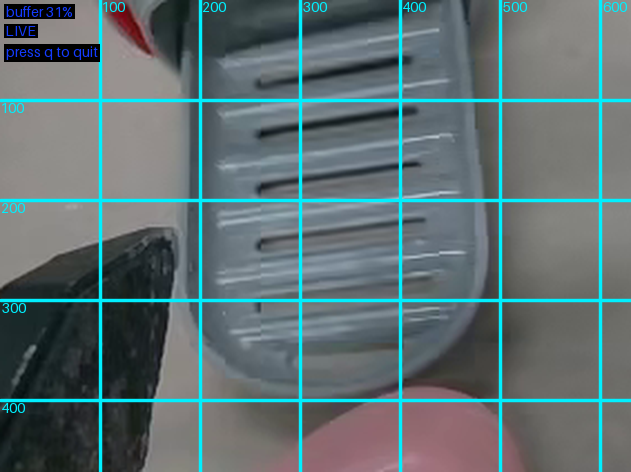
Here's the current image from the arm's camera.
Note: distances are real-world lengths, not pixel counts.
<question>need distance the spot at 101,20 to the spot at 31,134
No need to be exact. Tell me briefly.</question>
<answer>approx 3 centimeters</answer>
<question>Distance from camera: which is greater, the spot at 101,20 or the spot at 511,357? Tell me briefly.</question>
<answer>The spot at 101,20 is more distant.</answer>
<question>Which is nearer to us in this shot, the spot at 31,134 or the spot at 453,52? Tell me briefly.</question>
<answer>The spot at 453,52 is nearer.</answer>
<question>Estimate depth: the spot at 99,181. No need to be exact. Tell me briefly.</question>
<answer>It's roughly 18 centimeters from the lens.</answer>
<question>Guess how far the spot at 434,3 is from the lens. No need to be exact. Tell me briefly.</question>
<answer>About 16 centimeters.</answer>
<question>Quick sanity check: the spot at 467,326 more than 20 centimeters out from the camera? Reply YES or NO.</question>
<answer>NO</answer>
